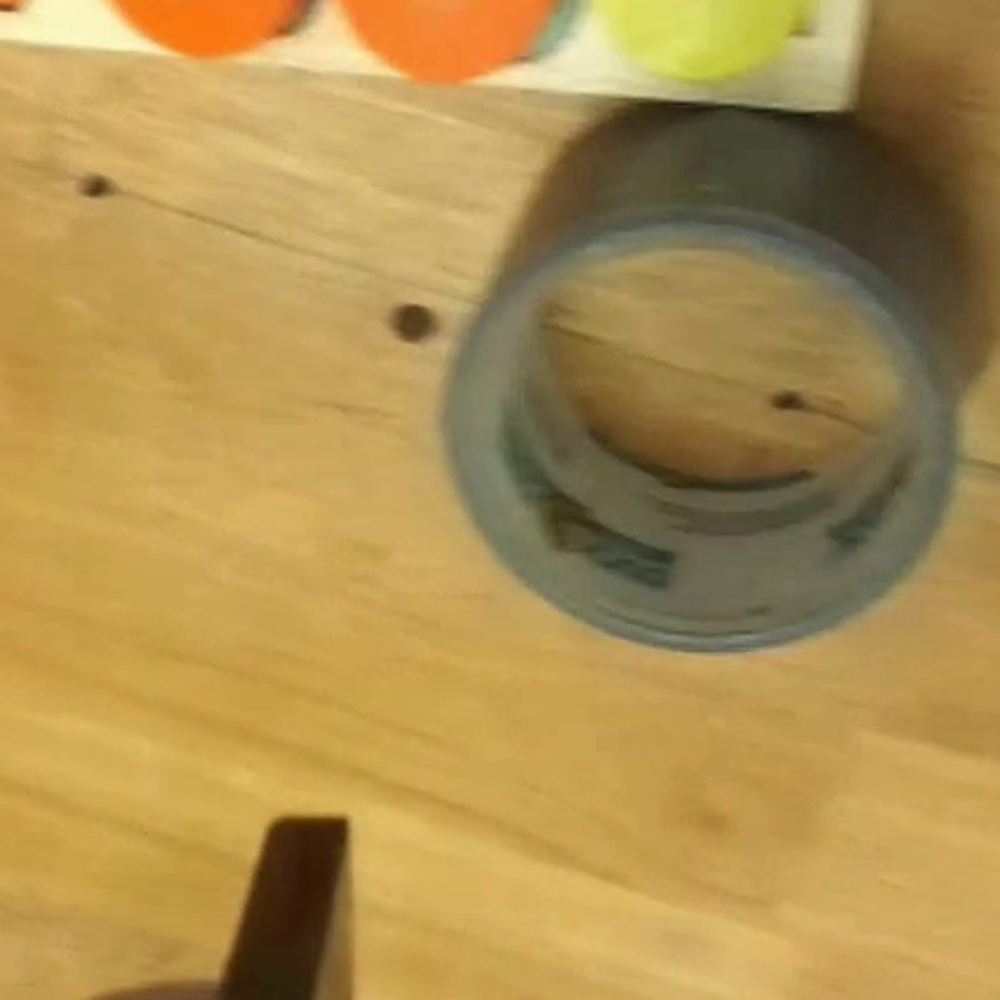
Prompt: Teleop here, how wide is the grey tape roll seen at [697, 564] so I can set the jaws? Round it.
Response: approx. 3 inches

